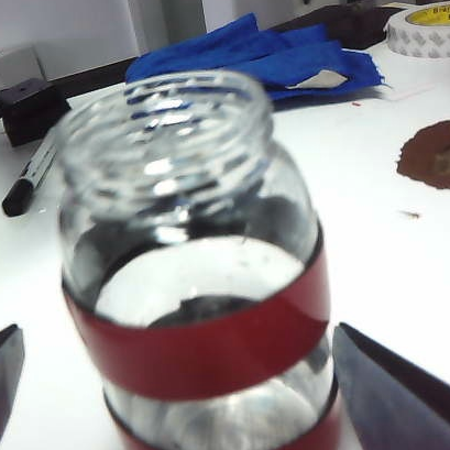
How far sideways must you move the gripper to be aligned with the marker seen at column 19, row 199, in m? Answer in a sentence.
To line the gripper up with the marker seen at column 19, row 199, it needs to move 0.102 metres to the left.
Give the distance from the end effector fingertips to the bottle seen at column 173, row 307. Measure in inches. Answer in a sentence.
Measured from the fingertips, the bottle seen at column 173, row 307 is 0.8 inches away.
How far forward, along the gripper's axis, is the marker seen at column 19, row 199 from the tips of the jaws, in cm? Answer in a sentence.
The axial distance from the jaws to the marker seen at column 19, row 199 is 24.2 centimetres.
